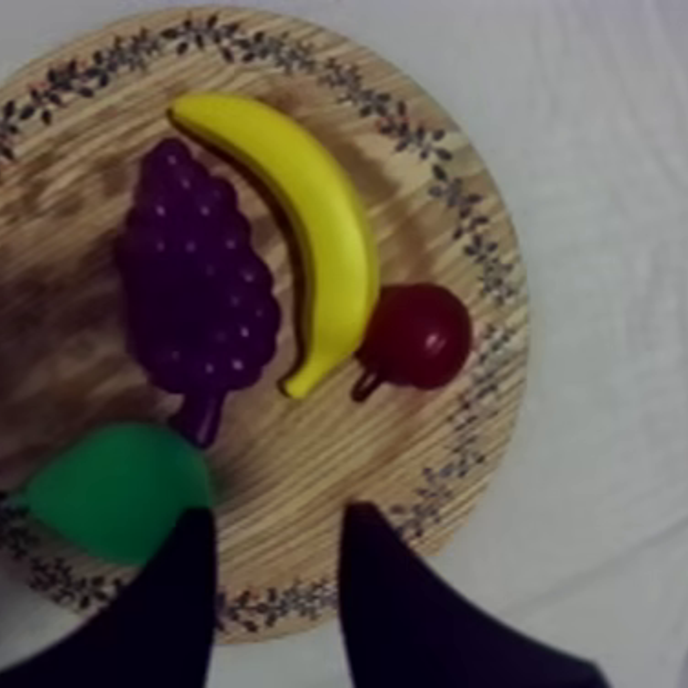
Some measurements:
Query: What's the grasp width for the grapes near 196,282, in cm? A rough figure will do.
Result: 7 cm
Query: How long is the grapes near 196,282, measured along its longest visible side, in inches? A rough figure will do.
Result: 4 in
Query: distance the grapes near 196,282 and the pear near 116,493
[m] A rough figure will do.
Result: 0.10 m
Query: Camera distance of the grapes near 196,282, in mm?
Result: 305 mm
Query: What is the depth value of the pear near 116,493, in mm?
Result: 304 mm
